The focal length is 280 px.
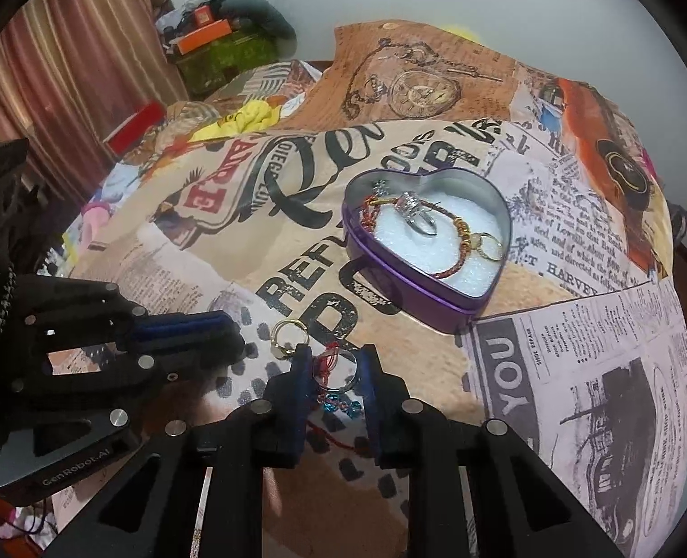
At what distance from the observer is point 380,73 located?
399mm

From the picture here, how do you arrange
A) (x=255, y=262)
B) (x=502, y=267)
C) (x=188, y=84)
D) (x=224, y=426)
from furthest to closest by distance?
(x=188, y=84) → (x=255, y=262) → (x=502, y=267) → (x=224, y=426)

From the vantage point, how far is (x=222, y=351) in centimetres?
11.5

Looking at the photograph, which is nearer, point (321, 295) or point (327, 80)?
point (321, 295)

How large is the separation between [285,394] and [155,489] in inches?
2.09

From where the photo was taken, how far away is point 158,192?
248 mm

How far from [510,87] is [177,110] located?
38.63 inches

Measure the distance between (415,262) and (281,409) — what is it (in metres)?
0.090

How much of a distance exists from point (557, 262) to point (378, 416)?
0.544 feet

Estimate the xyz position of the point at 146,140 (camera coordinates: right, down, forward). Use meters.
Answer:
(-0.626, -0.455, 0.648)

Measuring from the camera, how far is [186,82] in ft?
3.782

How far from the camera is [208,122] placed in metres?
0.669

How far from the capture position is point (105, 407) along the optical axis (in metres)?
0.062

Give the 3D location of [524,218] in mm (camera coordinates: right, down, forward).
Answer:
(133, -45, 170)

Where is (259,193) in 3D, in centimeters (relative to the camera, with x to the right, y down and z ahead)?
(-7.3, -7.5, 22.8)

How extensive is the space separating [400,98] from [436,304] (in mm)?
427

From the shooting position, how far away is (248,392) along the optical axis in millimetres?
117

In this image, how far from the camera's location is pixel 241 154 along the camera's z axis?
0.245 meters

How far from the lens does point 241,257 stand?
18.1 centimetres

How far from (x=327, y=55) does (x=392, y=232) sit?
1.595 meters

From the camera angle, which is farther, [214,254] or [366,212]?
[214,254]

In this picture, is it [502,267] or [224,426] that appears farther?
[502,267]

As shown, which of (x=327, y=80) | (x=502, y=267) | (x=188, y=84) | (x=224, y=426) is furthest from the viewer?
(x=188, y=84)
